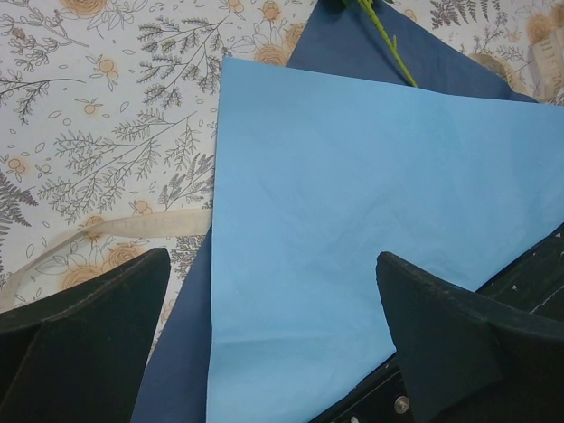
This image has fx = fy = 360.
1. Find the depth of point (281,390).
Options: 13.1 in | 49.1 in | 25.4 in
13.1 in
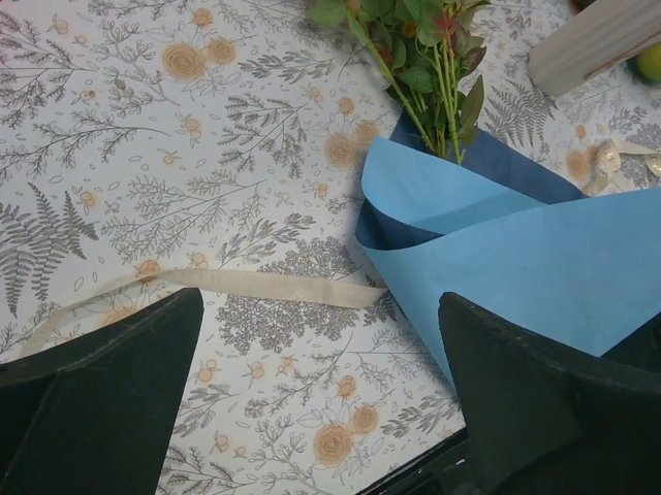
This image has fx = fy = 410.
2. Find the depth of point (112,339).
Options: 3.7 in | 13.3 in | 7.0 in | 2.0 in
3.7 in
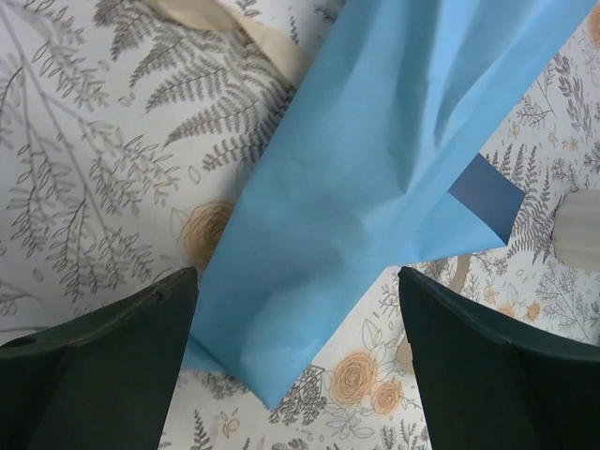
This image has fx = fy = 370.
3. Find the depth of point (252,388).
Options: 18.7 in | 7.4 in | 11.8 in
7.4 in
